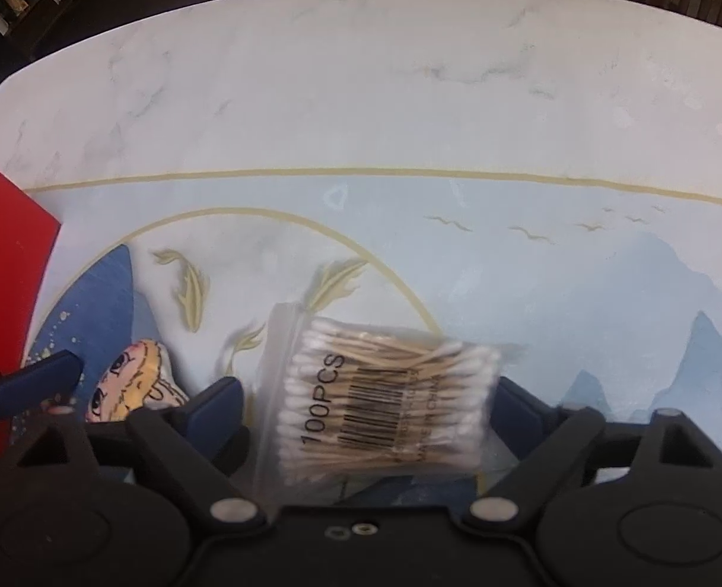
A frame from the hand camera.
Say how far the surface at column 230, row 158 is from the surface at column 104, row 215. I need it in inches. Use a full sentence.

Measured in 3D, the distance from the surface at column 230, row 158 to the surface at column 104, row 215 is 3.3 inches.

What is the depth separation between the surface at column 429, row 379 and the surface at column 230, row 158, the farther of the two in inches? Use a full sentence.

Depth-wise, the surface at column 230, row 158 exceeds the surface at column 429, row 379 by 3.3 inches.

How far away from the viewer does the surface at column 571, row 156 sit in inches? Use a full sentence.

The surface at column 571, row 156 lies at roughly 7.6 inches from the camera.

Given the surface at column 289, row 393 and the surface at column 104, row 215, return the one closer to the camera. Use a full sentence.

Between the surface at column 104, row 215 and the surface at column 289, row 393, the nearer to the camera turns out to be the surface at column 289, row 393.

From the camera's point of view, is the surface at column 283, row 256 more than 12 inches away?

No.

